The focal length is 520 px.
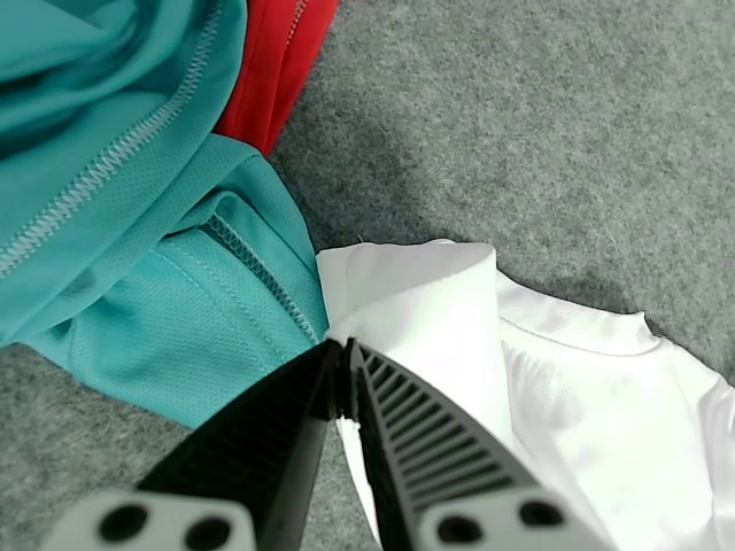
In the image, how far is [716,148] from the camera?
255mm

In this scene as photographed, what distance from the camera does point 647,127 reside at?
0.793ft

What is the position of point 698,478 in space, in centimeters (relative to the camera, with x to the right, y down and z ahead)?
(15.2, 9.3, 23.3)

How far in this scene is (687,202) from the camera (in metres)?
0.25

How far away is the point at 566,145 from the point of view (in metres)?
0.23

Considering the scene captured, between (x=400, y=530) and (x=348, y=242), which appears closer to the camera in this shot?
(x=400, y=530)

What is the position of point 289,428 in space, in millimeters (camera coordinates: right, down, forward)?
(-13, 30, 98)

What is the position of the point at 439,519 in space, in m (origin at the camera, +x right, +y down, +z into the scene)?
(0.011, 0.035, 0.074)

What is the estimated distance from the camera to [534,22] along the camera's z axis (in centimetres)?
22.2

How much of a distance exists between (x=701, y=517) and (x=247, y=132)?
0.836 ft

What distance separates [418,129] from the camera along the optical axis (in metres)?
0.20

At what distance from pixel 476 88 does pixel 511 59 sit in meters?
0.02

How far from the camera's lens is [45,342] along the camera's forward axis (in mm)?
148

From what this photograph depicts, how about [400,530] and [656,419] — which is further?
[656,419]

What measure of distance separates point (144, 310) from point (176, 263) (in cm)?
1.7

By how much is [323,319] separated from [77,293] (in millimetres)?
71

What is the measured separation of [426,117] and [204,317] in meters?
0.12

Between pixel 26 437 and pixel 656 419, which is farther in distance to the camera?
pixel 656 419

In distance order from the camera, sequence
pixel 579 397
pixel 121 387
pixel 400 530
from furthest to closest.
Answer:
pixel 579 397 > pixel 121 387 > pixel 400 530

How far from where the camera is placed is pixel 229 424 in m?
0.10

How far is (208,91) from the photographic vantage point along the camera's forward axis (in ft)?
0.51

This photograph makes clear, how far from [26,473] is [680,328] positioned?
0.27 m

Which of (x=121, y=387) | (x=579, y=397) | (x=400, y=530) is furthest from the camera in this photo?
(x=579, y=397)
